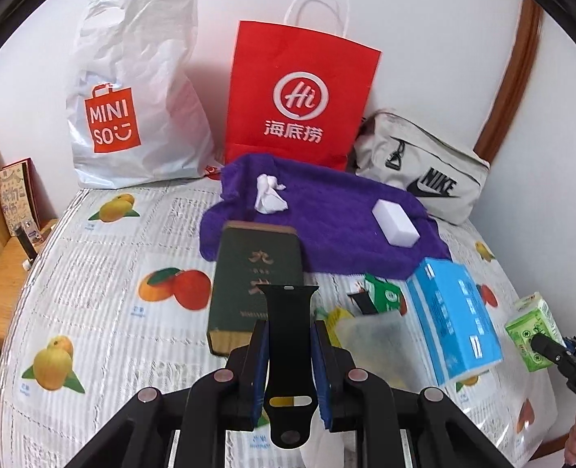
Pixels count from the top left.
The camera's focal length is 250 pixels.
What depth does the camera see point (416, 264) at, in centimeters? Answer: 30.6 cm
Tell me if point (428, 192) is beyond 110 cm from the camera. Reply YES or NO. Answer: NO
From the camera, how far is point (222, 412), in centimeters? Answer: 6.0 cm
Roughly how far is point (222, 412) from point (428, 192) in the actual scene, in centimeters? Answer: 52.6 cm
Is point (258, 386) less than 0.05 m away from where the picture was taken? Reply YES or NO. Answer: NO
